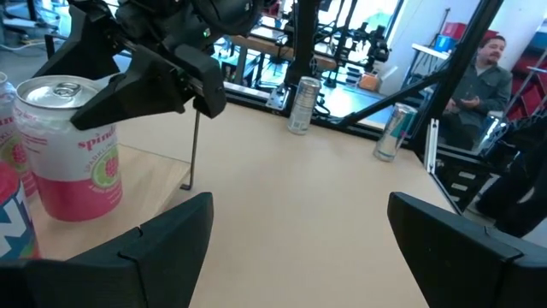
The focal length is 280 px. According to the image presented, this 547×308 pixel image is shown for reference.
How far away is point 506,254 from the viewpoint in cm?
6.0

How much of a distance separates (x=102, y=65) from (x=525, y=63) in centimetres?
440.1

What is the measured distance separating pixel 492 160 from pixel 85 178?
0.95 meters

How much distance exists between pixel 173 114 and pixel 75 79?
0.45 metres

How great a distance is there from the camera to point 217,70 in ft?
0.69

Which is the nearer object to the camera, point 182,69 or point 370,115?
point 182,69

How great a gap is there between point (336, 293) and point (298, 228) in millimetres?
111

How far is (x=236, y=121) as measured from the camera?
717 mm

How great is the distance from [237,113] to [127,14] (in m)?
0.54

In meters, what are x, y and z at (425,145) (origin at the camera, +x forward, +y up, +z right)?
(0.766, 0.035, 0.414)

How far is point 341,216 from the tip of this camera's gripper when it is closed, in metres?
0.39

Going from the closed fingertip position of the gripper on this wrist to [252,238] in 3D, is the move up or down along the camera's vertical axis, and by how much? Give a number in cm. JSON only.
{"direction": "down", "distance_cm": 9.3}

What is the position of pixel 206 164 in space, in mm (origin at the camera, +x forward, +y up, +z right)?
(512, -13, -129)

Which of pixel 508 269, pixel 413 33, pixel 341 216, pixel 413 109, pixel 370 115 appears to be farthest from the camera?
pixel 413 33

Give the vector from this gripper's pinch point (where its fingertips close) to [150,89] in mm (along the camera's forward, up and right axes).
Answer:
(114, 74, -112)

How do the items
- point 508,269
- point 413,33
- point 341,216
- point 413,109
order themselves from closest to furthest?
point 508,269 < point 341,216 < point 413,109 < point 413,33

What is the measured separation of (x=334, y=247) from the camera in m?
0.41

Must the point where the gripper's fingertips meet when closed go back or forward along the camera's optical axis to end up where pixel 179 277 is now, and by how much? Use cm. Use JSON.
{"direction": "back", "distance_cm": 3.2}

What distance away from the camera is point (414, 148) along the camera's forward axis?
0.79 meters

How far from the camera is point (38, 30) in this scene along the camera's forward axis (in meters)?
3.32

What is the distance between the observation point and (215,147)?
57.6cm

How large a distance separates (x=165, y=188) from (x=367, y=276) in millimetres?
293

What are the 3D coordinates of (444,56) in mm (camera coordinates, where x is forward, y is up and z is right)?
(3279, 1202, 2007)

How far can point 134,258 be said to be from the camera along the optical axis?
59 millimetres

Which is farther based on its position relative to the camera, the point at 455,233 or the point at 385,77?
the point at 385,77

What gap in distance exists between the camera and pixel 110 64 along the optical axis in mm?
265
